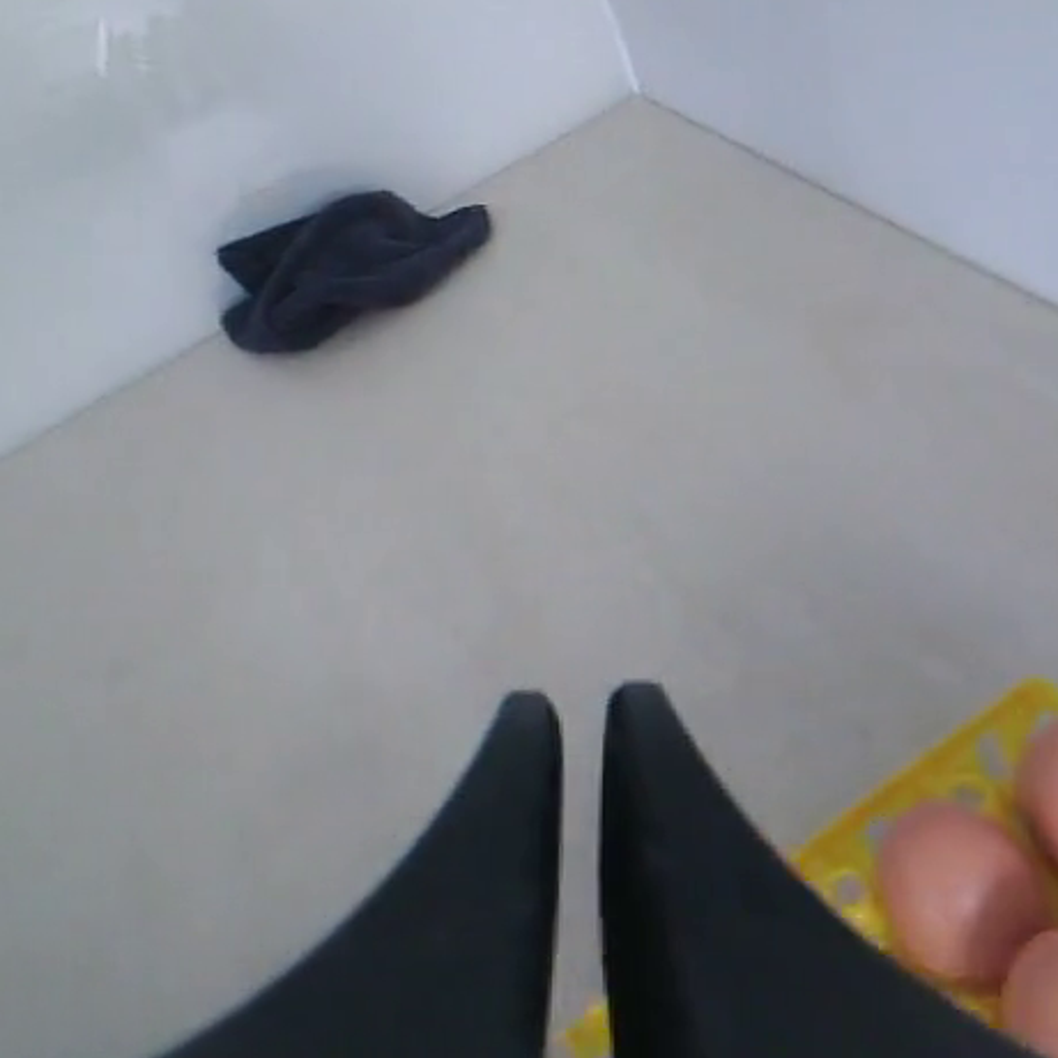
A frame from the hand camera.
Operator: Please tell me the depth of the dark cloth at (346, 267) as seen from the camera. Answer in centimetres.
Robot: 80.1 cm
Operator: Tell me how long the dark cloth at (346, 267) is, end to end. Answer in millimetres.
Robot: 214 mm
